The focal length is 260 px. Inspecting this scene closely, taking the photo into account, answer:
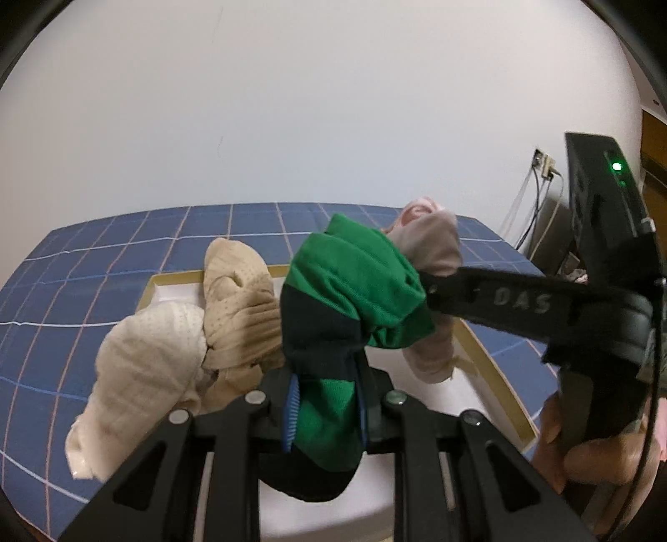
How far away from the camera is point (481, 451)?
0.166 ft

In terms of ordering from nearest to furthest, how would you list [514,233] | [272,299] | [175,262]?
[272,299] → [175,262] → [514,233]

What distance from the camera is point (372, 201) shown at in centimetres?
55.1

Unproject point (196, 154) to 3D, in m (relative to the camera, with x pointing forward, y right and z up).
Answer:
(0.388, -0.241, 0.238)

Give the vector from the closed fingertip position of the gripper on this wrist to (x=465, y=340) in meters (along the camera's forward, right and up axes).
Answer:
(0.095, 0.137, -0.022)

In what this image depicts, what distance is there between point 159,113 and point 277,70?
224mm

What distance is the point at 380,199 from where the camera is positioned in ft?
1.81

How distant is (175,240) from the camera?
33.8 centimetres

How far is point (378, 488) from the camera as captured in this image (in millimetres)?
128

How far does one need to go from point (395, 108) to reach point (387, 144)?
81 mm

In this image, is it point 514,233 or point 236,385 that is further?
point 514,233

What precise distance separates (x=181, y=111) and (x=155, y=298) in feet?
1.13

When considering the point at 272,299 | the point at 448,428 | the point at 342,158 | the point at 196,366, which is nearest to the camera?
the point at 448,428

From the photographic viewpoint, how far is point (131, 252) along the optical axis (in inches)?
11.79

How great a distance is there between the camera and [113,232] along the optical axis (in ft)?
1.11

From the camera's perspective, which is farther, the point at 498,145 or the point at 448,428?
the point at 498,145

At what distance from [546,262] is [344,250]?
1303 mm

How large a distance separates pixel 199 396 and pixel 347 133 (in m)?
0.49

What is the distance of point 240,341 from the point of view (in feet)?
0.54

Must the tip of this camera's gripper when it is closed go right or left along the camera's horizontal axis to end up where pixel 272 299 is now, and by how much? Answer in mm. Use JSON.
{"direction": "left", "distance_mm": 41}

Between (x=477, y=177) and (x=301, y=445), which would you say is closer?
(x=301, y=445)

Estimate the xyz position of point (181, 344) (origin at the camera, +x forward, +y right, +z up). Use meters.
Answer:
(0.142, -0.093, -0.039)

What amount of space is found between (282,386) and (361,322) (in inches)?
1.49

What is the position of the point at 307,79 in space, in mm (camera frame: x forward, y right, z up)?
(352, -35, 362)

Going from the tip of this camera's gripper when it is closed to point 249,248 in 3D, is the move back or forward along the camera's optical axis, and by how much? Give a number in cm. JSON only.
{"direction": "forward", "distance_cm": 9.5}

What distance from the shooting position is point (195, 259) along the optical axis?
30.4 centimetres

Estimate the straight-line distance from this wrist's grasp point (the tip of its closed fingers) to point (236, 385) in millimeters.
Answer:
71
